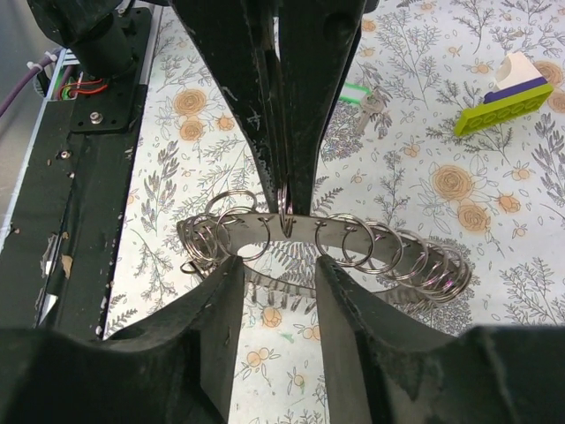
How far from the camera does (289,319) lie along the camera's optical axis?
33.9 centimetres

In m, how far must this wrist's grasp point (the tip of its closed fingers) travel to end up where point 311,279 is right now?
0.21

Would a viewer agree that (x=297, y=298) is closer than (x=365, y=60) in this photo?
Yes

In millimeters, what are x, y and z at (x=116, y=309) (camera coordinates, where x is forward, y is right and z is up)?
(355, -156, -92)

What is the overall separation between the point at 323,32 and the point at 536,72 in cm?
40.0

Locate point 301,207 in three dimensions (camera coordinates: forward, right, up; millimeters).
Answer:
(144, 7, 2)

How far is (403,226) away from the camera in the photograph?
36.7 cm

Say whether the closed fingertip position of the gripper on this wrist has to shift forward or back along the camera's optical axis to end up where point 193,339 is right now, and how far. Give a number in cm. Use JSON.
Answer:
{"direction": "back", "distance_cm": 7.7}

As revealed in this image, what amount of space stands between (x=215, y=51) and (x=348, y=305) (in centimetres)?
7.2

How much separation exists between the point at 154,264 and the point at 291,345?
0.503 ft

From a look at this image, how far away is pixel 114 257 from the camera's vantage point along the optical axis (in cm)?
37.6

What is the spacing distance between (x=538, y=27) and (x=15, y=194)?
63.3 cm

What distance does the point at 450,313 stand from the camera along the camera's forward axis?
1.085 feet

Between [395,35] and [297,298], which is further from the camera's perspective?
[395,35]

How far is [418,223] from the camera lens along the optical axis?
36.7 centimetres

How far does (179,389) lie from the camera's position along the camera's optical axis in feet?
0.20

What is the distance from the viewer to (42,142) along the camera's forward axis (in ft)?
1.44

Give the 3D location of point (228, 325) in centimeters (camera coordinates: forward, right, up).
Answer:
(10.9, -1.6, -3.3)

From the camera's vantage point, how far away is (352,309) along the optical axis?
0.296 feet

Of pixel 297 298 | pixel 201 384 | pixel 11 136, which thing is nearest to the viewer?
pixel 201 384

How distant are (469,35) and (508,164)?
7.10 inches

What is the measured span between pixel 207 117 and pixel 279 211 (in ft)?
1.06

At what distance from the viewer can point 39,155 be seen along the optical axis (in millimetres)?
430

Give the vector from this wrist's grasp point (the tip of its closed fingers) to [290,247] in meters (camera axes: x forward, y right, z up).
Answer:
(0.217, 0.009, -0.014)

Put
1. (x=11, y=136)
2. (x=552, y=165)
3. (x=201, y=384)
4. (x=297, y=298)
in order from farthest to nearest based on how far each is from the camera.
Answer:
(x=11, y=136), (x=552, y=165), (x=297, y=298), (x=201, y=384)

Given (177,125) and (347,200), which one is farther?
(177,125)

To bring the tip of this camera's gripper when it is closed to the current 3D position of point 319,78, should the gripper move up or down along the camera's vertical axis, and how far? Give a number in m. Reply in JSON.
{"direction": "up", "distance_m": 0.056}
